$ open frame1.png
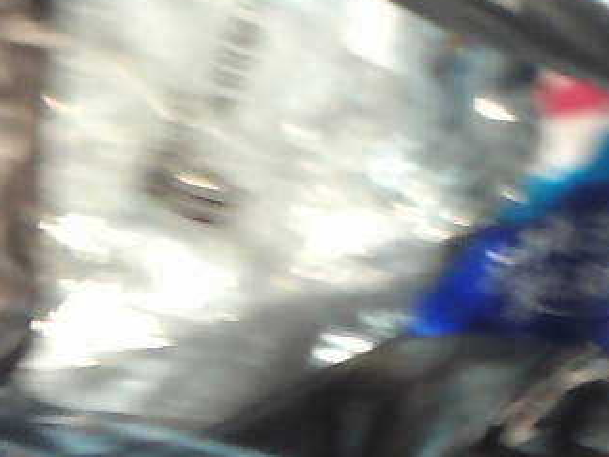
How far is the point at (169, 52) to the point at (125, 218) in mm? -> 29 millimeters
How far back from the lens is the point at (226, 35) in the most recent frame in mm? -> 151 millimeters
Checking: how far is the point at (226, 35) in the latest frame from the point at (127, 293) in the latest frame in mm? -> 47 millimeters
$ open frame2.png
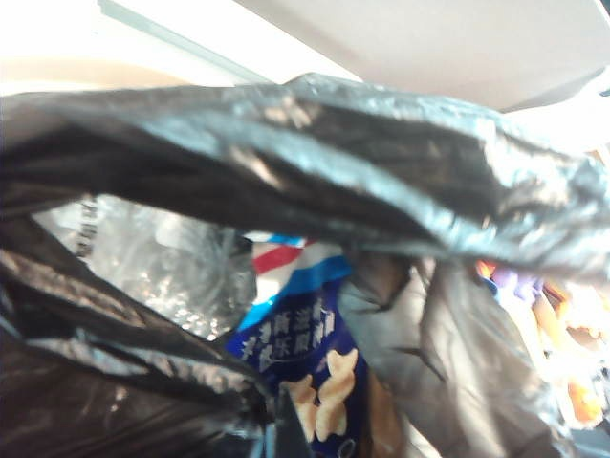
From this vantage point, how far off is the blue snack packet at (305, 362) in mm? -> 189 millimeters
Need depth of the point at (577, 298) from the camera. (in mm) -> 868 millimeters
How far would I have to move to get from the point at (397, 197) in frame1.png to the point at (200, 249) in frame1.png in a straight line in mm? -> 38 millimeters
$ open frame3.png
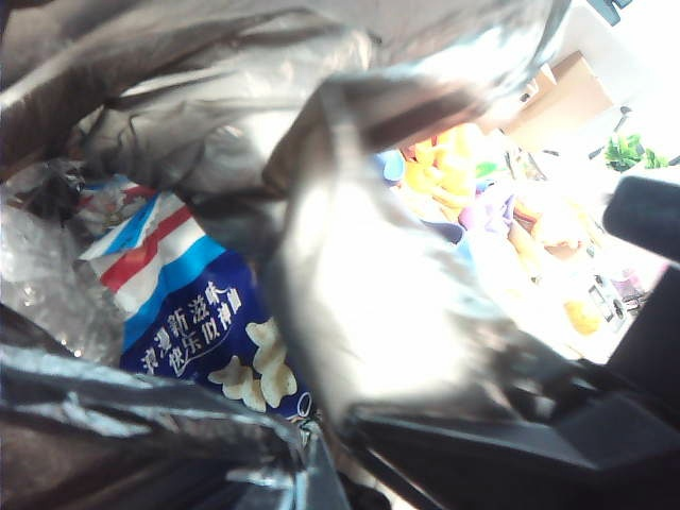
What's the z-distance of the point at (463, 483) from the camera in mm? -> 112 millimeters
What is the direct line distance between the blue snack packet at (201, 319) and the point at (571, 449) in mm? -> 144 millimeters
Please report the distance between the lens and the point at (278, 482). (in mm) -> 80 millimeters
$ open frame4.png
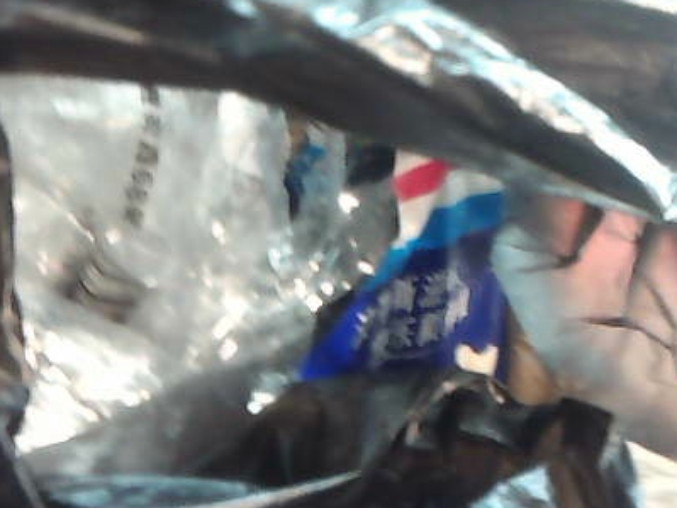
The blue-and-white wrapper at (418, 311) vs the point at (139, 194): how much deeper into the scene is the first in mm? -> 49 millimeters
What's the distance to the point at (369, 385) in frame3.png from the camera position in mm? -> 120 millimeters
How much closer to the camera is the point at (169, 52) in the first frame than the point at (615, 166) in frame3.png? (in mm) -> 1237 millimeters
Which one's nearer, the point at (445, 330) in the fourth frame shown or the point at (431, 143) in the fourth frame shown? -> The point at (431, 143) in the fourth frame shown
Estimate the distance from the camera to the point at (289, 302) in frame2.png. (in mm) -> 181 millimeters
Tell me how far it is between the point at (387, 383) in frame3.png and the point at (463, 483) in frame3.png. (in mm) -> 28 millimeters
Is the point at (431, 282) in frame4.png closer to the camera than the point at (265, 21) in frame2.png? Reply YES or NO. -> YES
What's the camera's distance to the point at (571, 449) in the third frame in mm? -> 117 millimeters
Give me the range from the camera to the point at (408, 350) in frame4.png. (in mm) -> 207 millimeters
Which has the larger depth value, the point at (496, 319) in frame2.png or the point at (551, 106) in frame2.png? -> The point at (551, 106) in frame2.png
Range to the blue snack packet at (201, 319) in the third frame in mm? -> 201 millimeters
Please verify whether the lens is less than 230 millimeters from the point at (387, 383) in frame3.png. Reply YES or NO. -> YES
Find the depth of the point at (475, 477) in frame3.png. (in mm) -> 112 millimeters
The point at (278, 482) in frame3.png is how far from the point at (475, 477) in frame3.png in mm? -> 53 millimeters
